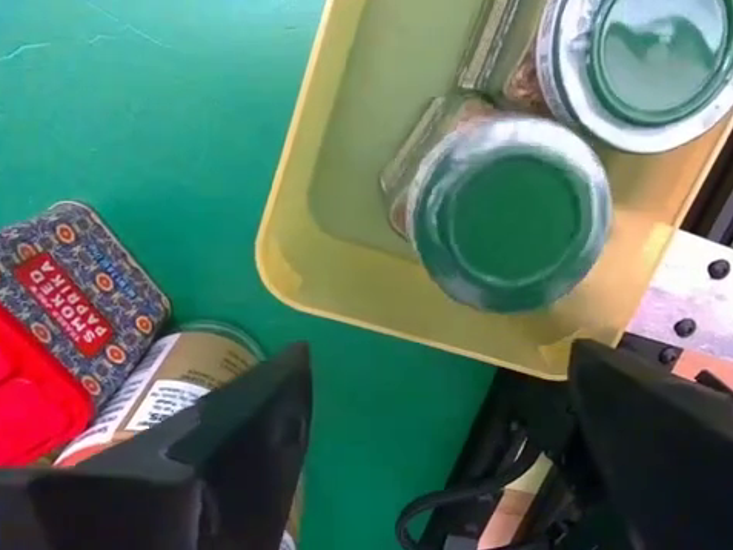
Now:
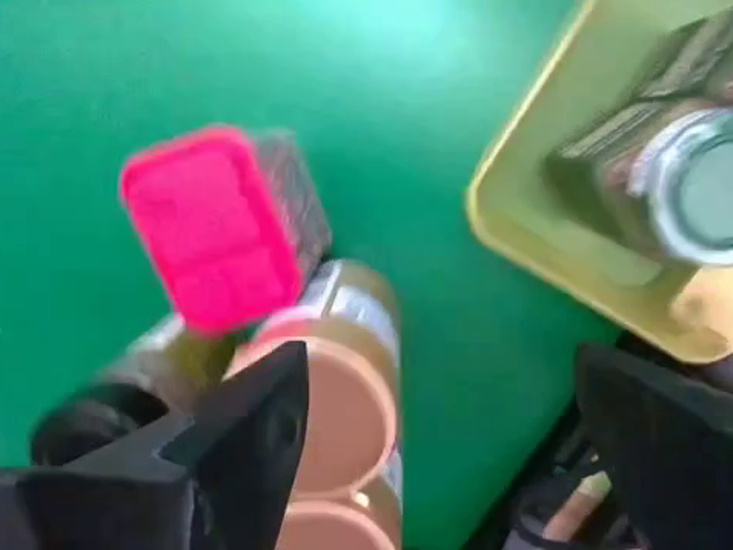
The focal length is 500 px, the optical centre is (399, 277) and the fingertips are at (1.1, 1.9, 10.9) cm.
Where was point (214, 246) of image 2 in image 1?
out of view
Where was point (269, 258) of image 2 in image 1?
[36, 390]
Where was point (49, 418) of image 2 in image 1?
out of view
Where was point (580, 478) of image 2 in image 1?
[501, 487]
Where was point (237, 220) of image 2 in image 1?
out of view
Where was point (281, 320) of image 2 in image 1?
[71, 449]
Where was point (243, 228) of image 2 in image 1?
out of view
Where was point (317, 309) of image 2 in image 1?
[110, 431]
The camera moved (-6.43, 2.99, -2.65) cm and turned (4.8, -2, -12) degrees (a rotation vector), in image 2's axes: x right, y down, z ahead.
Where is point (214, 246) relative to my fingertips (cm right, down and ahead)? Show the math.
Same point in image 1: out of view, so can't triangulate
Depth ≈ 17.4 cm
Right of the camera = (x - centre x) * depth / focal length = (214 - 399) * 17.4 / 500 = -6.4 cm
Down from the camera = (y - centre y) * depth / focal length = (246 - 277) * 17.4 / 500 = -1.1 cm
Offset = (right, down, depth) - fingertips = (-6.4, -1.1, 17.4) - (1.1, 1.9, 10.9) = (-7.5, -3.0, 6.5) cm
Would the fingertips close on that exact spot? no
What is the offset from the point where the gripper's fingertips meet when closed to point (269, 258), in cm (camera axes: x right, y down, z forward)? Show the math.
Same point in image 1: (36, 390)
Lens distortion: small
Corrected for the turn = (36, 390) rotated by (-4.8, 2, 12) degrees = (37, 355)
Parallax in x = 37 - 269 = -232 px
Pixels from centre = 37 - 399 = -362 px
Depth = (focal length * move right - pixels from centre * move ahead) / parallax = (500 * (-6.43) - (-362) * (-2.65)) / (-232) = (-3215 - 959.3) / (-232) = -4174.3 / (-232) = 18.0 cm
Right of the camera = (x - centre x) * depth / focal length = (269 - 399) * 18.0 / 500 = -4.7 cm
Down from the camera = (y - centre y) * depth / focal length = (258 - 277) * 18.0 / 500 = -0.7 cm
Offset = (right, down, depth) - fingertips = (-4.7, -0.7, 18.0) - (1.1, 1.9, 10.9) = (-5.8, -2.6, 7.1) cm
Would the fingertips close on that exact spot? no
